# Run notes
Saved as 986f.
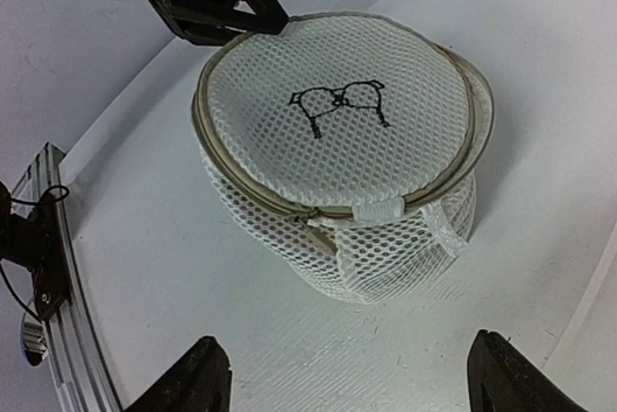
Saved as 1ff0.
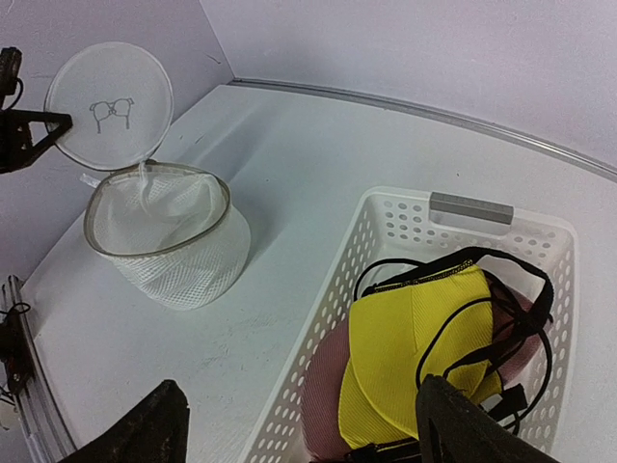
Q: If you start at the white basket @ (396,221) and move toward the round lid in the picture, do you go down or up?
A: Up
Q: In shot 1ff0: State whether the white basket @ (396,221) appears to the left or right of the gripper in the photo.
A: Right
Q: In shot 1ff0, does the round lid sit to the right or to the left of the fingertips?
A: Left
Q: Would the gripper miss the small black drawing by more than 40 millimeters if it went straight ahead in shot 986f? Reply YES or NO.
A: NO
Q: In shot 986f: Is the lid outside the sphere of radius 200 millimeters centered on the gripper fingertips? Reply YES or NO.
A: NO
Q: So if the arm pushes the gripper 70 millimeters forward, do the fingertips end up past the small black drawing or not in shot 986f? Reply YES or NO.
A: NO
